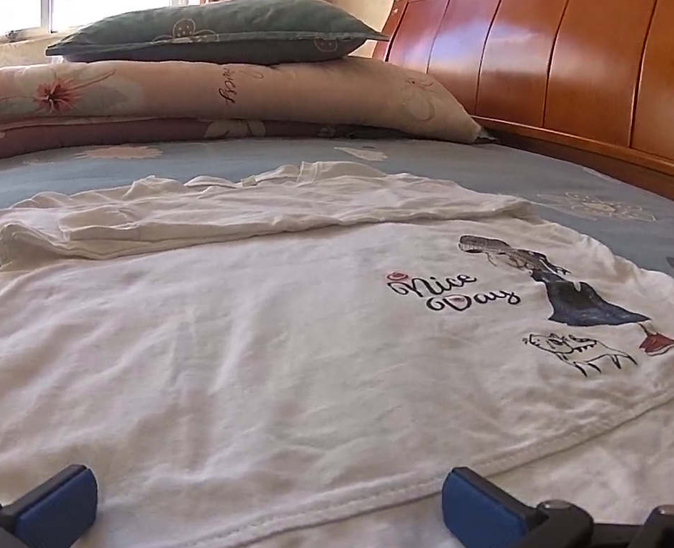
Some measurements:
the white T-shirt at (x=248, y=350) depth value (cm): 21.9
the rolled floral quilt at (x=106, y=107) depth value (cm): 89.6
the polished wooden headboard at (x=655, y=64) depth value (cm): 85.1
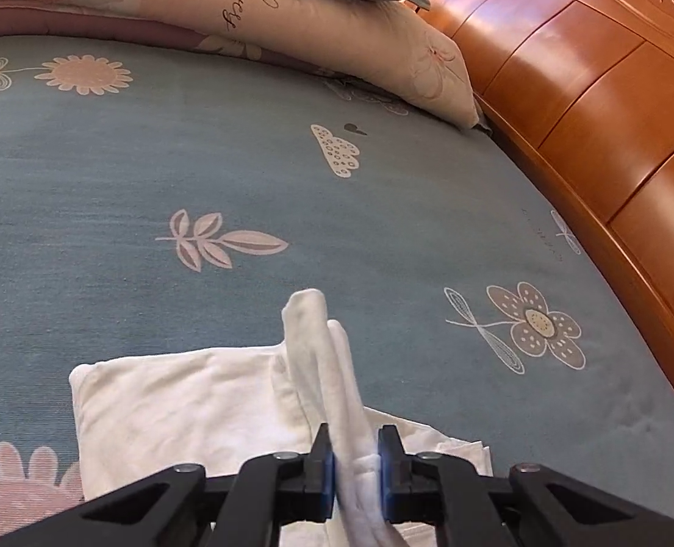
the bed at (x=60, y=209) depth value (cm): 36.1
point (x=423, y=431) depth value (cm): 33.4
point (x=119, y=8) depth value (cm): 60.2
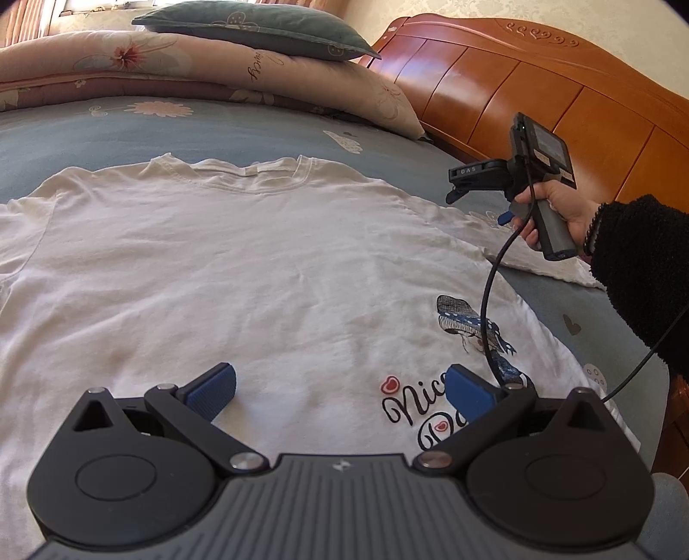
the stacked pillows at (x=259, y=43) depth value (cm): 66.7
the wooden headboard at (x=538, y=94) depth value (cm): 71.9
the blue hat at (x=467, y=321) depth value (cm): 25.3
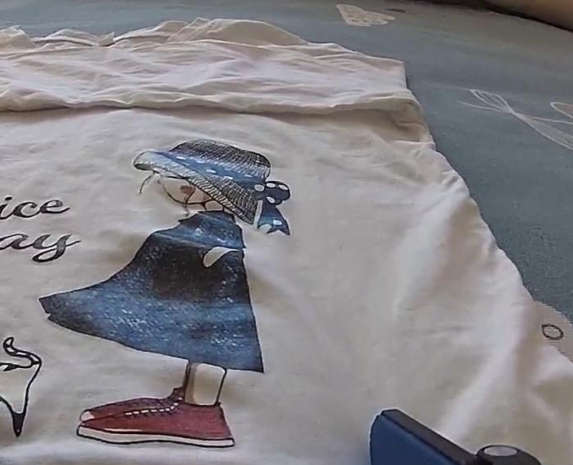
the white T-shirt at (x=114, y=235) depth value (cm): 22.1
point (x=121, y=389) depth value (cm): 15.5
point (x=50, y=227) depth value (cm): 22.3
